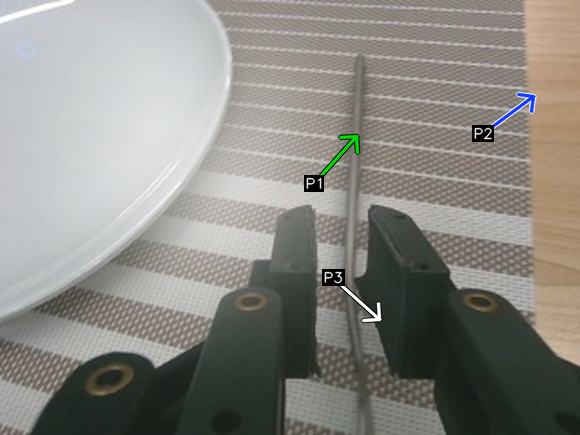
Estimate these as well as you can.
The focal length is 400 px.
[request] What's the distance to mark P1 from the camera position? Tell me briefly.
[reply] 6.2 inches.
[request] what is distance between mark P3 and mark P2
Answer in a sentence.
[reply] My estimate is 5.1 inches.
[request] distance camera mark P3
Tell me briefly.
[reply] 3.5 inches or so.
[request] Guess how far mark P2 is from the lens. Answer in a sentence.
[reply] I'd say 6.2 inches.
